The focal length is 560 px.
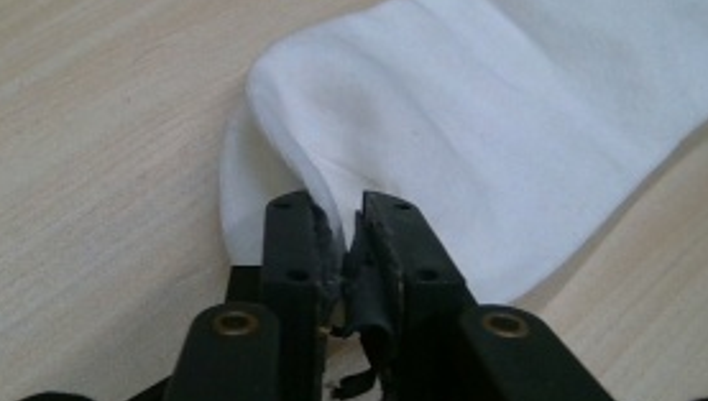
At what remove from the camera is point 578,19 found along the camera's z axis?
16.8cm

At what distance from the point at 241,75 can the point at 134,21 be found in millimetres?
32

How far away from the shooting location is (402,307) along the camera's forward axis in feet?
0.24

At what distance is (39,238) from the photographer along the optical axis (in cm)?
11.1

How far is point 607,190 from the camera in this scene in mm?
147

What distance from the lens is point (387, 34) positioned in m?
0.14

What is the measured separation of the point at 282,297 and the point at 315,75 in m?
0.06

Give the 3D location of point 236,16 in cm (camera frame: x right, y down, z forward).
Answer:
(-3.3, -5.1, 15.1)

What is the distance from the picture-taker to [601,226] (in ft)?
0.48

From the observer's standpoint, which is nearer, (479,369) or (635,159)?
(479,369)

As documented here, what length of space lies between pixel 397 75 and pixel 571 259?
6.1cm

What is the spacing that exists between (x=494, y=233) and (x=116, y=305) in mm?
81

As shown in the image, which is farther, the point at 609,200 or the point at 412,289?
the point at 609,200

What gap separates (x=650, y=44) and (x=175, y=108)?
0.440 feet

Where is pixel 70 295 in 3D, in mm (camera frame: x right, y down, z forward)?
(-58, 19, 107)

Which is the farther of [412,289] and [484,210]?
[484,210]

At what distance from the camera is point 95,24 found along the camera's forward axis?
13.8 cm

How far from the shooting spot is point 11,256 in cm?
10.7

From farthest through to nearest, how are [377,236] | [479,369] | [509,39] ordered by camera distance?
[509,39], [377,236], [479,369]

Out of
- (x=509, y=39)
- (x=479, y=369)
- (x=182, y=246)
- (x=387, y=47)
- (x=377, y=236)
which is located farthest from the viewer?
(x=509, y=39)

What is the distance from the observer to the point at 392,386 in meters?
0.07

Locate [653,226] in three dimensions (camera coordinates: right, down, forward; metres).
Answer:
(0.078, 0.007, 0.157)
